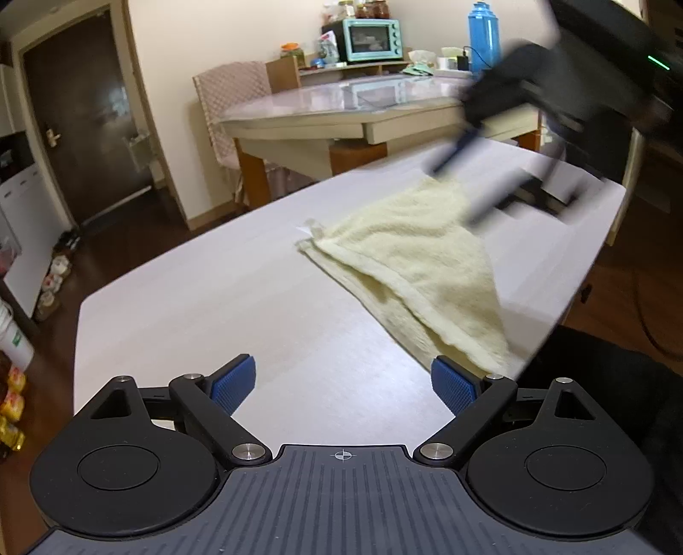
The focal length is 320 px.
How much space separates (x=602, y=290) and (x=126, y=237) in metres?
2.908

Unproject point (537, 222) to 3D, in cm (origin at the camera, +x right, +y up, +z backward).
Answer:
(23.3, 7.1, -32.8)

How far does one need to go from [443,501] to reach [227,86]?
6.133 ft

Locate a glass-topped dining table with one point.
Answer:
(342, 107)

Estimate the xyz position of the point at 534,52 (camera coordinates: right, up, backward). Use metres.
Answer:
(0.124, 0.149, -0.139)

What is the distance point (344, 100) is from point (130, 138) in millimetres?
2750

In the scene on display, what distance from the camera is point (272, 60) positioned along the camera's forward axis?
5.025 feet

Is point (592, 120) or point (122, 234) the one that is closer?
point (592, 120)

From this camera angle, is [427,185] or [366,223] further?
[427,185]

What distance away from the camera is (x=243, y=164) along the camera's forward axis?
1048 mm

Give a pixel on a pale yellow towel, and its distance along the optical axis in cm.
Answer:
(410, 273), 27.8 cm

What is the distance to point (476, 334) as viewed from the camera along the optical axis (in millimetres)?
221

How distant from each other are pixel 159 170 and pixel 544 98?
3.113 metres

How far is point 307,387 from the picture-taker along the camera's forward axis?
0.675 ft

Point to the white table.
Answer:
[214,308]

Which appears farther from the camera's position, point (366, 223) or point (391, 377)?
point (366, 223)

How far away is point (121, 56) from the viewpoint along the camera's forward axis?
1.764 meters

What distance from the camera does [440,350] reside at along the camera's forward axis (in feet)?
0.708

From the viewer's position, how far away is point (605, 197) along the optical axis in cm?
37.0

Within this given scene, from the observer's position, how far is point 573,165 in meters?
0.147
